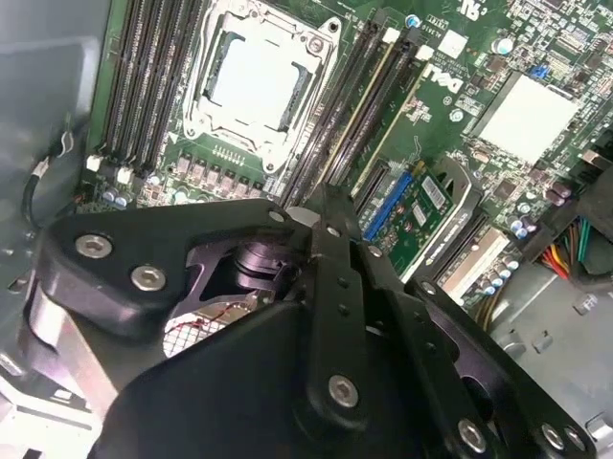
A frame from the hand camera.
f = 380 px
At what distance from the camera does the surface at (514, 358) appear (centimetres)? Number only.
=> 26.9
Of the two, the surface at (121, 81) and the surface at (444, 219), which one is farther back?
=> surface at (121, 81)
How far into the scene is the surface at (350, 114), counting from the camera (centimetres)? Number only.
=> 23.7
